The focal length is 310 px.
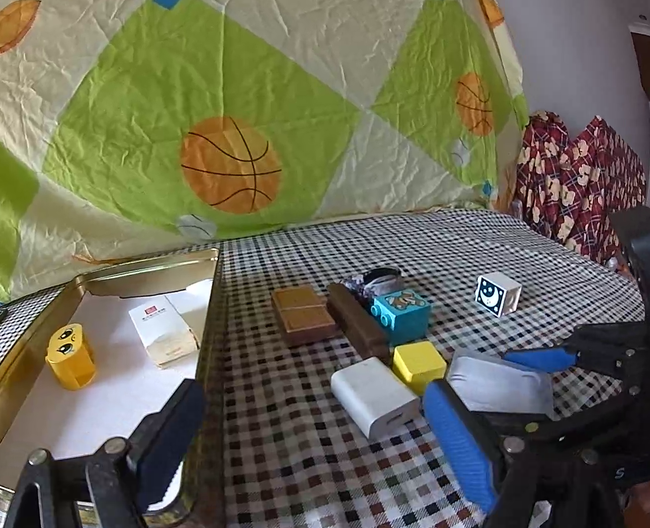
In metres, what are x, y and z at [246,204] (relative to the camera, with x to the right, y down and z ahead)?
(-0.122, -0.095, 0.462)

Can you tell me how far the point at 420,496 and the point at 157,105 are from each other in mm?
511

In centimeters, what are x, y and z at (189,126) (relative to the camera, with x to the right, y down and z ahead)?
(-19.4, -20.7, 38.1)

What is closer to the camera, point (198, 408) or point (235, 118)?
point (198, 408)

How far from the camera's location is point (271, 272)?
381 mm

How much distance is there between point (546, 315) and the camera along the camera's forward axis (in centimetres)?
26.7

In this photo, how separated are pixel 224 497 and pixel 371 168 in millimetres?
529

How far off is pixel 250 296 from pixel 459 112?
1.929 feet

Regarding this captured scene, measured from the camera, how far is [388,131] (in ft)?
1.706

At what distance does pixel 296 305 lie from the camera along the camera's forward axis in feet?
0.884

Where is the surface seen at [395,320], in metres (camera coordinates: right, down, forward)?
(0.055, 0.043, 0.228)

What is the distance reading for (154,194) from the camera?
399 millimetres

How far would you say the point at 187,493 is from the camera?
0.267 feet

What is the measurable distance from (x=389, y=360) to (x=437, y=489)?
10.1 centimetres

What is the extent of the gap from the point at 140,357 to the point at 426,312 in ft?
0.811

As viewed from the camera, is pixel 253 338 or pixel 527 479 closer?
pixel 527 479

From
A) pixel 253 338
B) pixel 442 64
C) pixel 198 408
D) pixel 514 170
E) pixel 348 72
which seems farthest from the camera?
pixel 514 170

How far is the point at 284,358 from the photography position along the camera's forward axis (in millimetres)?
227

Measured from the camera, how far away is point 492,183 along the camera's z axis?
65.0cm

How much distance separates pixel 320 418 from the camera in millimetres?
172

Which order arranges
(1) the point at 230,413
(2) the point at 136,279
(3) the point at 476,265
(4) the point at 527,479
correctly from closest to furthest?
(4) the point at 527,479 < (1) the point at 230,413 < (2) the point at 136,279 < (3) the point at 476,265

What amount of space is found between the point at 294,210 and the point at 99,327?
1.147ft

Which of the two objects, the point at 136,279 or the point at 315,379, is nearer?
the point at 315,379
